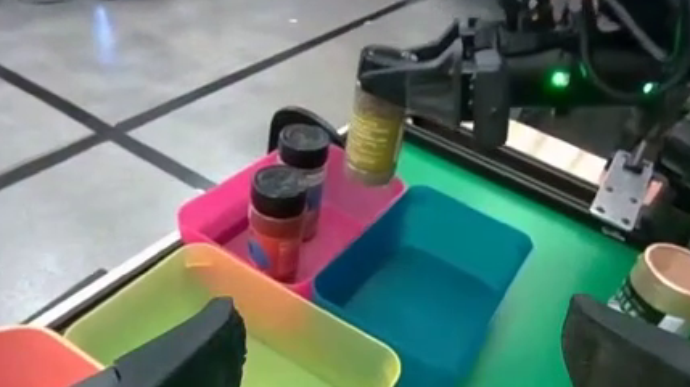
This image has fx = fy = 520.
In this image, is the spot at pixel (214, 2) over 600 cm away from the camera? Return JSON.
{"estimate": false}
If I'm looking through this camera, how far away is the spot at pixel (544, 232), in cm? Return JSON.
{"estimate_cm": 58.6}
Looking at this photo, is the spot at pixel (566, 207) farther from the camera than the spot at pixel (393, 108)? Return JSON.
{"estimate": true}
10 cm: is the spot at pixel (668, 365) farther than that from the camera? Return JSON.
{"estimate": false}
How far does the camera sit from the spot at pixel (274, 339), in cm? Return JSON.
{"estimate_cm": 39.5}
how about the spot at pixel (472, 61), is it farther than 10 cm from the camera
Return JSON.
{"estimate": true}
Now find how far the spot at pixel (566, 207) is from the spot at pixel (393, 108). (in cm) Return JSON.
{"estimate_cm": 33.5}
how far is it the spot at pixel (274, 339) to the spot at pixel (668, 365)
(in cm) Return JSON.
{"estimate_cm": 35.0}
